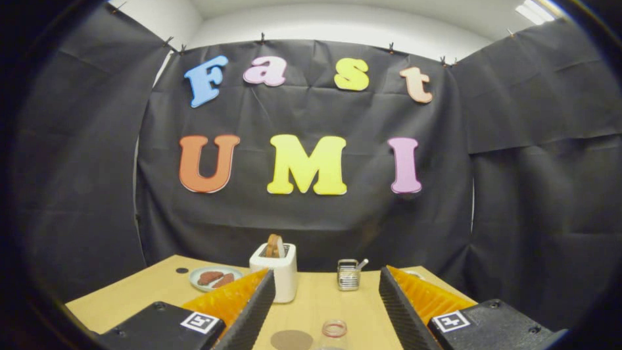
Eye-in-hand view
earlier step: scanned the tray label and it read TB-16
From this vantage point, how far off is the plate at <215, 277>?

Roughly 621 mm from the viewpoint.

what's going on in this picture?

a gripper with two orange and black fingers is reaching over a wooden table with some kitchen things on it, in front of a black curtain with colourful letters.

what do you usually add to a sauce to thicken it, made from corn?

cornstarch

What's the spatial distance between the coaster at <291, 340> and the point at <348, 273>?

That's roughly 340 mm.

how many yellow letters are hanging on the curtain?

there are two yellow letters.

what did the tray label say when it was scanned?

TB-16

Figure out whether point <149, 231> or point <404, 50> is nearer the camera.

That would be point <149, 231>.

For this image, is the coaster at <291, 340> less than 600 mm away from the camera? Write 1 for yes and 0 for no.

1

